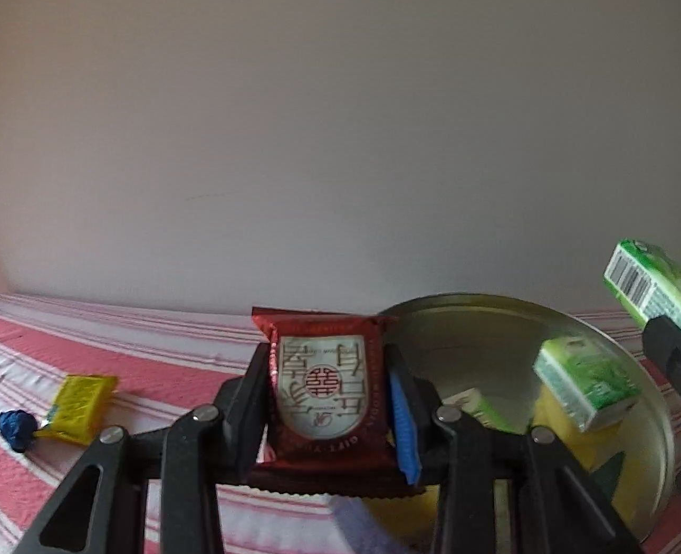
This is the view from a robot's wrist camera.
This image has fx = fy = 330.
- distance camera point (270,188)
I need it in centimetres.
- 31.9 centimetres
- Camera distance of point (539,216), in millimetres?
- 324 millimetres
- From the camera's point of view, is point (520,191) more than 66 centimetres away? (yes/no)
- no
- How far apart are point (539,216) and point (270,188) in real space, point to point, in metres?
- 0.307 metres
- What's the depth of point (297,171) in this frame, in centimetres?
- 31.1 centimetres
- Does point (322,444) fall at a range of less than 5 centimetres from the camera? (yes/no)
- no
